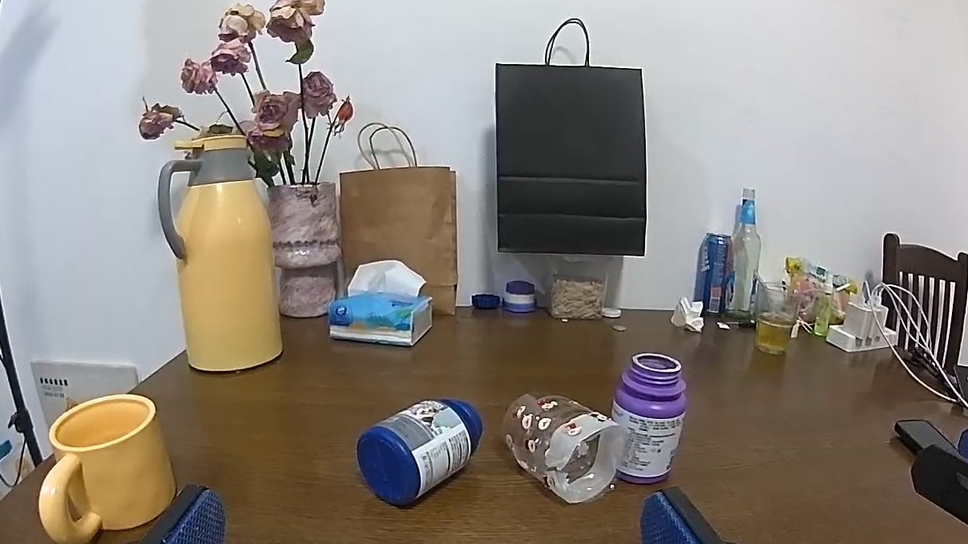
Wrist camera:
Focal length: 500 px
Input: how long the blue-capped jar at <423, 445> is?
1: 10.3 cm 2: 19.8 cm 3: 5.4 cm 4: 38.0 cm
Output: 1
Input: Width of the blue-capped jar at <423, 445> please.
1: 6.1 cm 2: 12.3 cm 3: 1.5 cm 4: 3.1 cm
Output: 1
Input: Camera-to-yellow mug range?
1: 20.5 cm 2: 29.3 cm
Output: 2
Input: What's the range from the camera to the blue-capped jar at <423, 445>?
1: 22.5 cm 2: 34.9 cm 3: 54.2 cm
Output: 2
